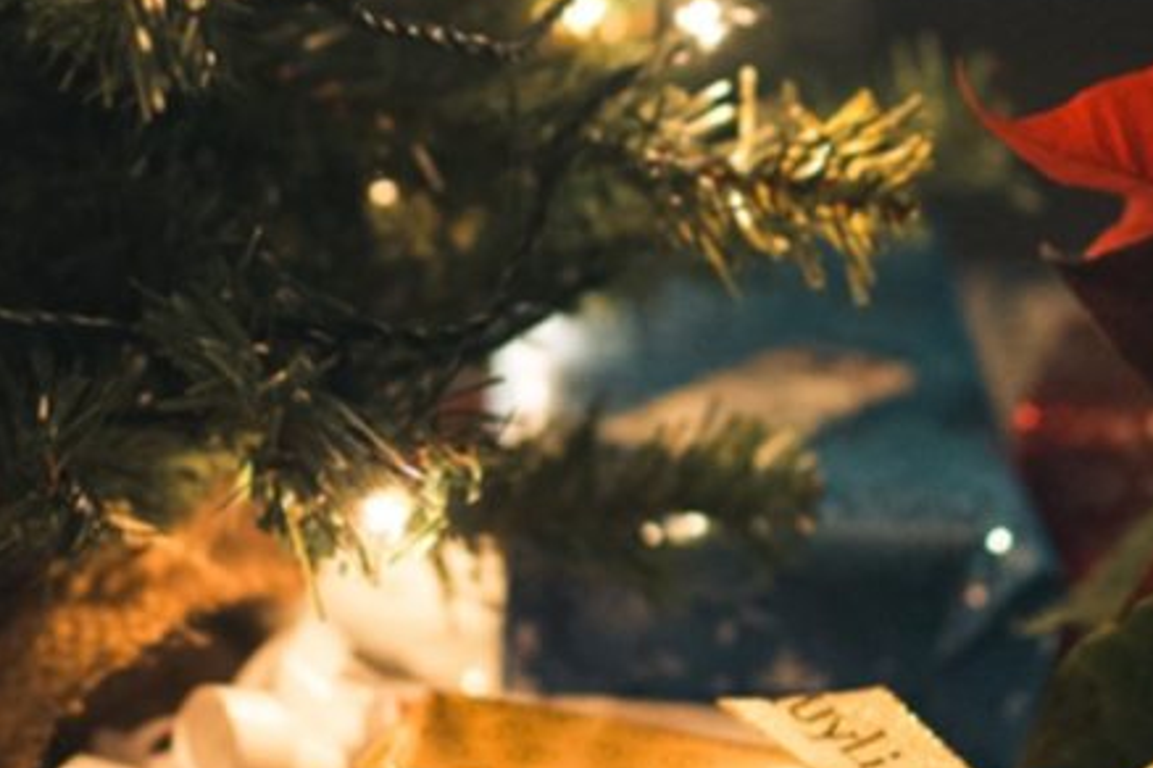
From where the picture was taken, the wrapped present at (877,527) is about 919 millimeters away.
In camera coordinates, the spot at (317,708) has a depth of 817 millimeters.
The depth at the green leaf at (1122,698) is 759 millimeters.
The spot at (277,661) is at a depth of 827 millimeters.
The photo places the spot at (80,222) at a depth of 797 millimeters.
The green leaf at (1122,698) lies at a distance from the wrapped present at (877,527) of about 166 millimeters.
